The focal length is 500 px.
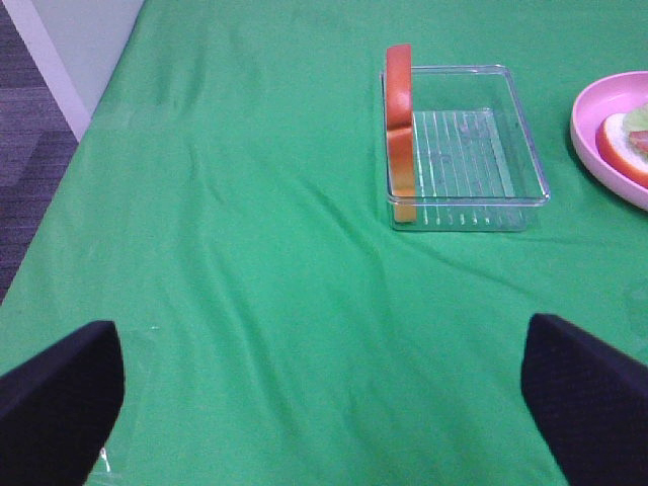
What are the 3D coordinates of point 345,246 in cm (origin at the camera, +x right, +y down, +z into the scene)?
(2.1, 2.3, 44.7)

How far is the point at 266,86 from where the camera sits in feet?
1.984

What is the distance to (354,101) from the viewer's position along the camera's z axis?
1.903 feet

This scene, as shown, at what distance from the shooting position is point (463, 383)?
0.365 meters

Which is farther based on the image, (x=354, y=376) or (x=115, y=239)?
(x=115, y=239)

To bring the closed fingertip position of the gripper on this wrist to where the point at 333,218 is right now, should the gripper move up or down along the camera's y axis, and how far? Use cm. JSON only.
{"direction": "up", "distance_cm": 3.4}

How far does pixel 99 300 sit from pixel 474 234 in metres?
0.329

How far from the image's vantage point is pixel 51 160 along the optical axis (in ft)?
5.597

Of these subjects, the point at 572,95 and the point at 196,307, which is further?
the point at 572,95

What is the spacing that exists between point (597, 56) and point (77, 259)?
62.8 cm

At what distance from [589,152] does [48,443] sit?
0.498 meters

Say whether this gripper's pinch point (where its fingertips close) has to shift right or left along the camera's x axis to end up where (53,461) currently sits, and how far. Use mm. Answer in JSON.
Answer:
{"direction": "left", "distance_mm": 49}

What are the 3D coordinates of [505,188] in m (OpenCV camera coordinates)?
(0.177, -0.031, 0.484)

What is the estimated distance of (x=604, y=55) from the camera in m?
0.620

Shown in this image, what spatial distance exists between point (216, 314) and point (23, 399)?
1.081ft

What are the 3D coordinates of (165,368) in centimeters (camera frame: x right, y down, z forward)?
(-11.9, 11.2, 38.1)

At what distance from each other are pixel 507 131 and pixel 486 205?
14.1 centimetres

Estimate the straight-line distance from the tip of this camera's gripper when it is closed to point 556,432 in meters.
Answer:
0.053

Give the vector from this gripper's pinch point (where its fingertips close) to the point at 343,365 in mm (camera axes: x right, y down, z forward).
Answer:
(16, 77, 255)

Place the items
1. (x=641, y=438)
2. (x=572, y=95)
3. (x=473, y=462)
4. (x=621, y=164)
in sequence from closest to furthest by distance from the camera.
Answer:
(x=641, y=438) < (x=473, y=462) < (x=621, y=164) < (x=572, y=95)

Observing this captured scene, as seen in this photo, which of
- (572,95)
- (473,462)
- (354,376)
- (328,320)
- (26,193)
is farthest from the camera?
(26,193)

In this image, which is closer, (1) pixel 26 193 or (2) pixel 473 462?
(2) pixel 473 462

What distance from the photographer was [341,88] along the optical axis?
59.7 cm

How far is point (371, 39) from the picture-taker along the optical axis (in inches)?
26.09

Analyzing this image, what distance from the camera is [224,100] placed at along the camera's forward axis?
0.590m

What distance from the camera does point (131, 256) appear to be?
448 mm

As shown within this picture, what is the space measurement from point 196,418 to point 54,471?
11.15 inches
